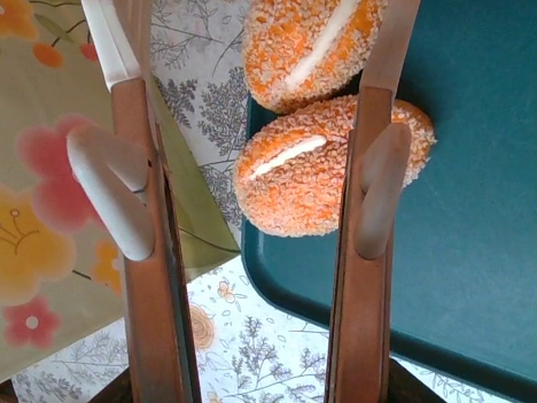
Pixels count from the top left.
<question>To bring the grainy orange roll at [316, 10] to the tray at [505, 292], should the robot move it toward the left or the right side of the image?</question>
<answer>right</answer>
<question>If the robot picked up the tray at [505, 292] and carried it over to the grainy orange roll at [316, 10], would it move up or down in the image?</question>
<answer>up</answer>
